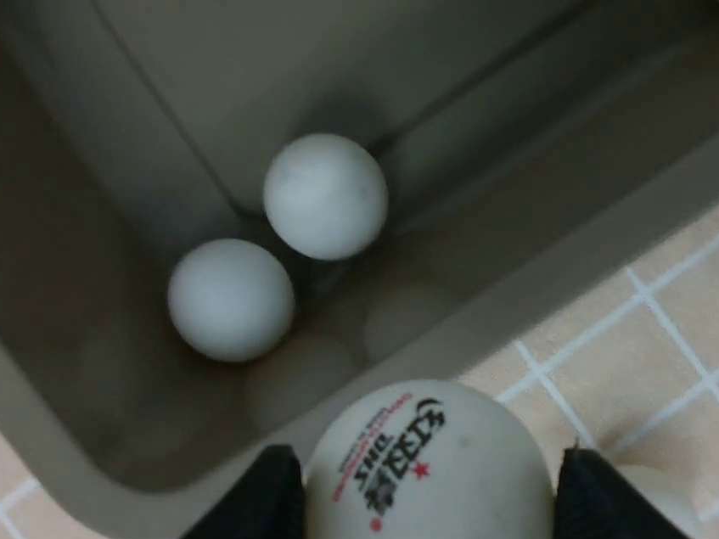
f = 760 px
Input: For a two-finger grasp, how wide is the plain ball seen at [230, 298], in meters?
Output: 0.040 meters
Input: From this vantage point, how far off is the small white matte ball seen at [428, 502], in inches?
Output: 4.0 inches
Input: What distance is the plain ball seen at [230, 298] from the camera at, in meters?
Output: 0.239 meters
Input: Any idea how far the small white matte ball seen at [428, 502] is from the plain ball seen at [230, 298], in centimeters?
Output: 15.2 centimeters
